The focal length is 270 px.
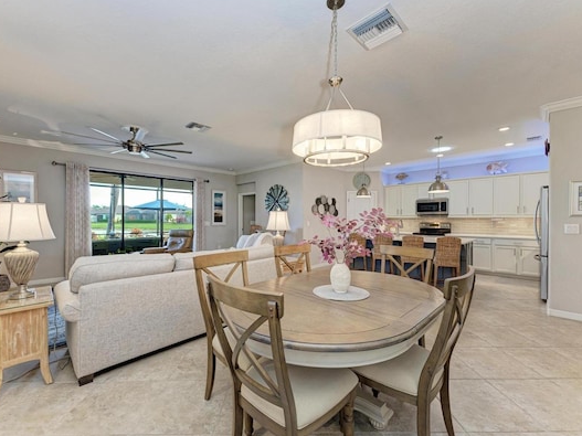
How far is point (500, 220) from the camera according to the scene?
20.3ft

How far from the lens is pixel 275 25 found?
6.28 ft

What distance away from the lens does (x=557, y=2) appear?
1.74 metres

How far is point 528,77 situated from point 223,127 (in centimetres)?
358

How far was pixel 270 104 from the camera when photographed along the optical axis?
10.6 feet

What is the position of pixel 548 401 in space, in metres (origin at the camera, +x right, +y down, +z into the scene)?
(1.73, 1.23, 1.89)

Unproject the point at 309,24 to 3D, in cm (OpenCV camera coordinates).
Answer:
(13, -134, 190)

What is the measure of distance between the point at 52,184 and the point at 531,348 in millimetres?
7359

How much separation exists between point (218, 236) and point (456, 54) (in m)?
6.56

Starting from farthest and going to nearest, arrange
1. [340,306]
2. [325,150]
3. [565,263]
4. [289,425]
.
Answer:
[565,263] > [325,150] > [340,306] > [289,425]

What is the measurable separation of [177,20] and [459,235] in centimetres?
683

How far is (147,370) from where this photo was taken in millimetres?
2193

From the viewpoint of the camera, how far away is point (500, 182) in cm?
590

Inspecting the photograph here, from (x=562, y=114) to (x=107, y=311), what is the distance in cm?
517

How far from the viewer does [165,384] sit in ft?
6.61

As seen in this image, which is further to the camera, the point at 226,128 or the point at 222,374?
the point at 226,128

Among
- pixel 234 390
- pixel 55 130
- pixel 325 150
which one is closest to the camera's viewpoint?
pixel 234 390

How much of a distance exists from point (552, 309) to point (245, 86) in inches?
177

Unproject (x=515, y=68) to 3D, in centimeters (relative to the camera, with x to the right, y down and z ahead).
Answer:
(201, -134, 250)

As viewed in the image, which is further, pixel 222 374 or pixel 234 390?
pixel 222 374

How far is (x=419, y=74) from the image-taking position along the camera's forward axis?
258 centimetres

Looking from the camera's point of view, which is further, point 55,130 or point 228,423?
point 55,130

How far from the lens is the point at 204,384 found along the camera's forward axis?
6.71 feet
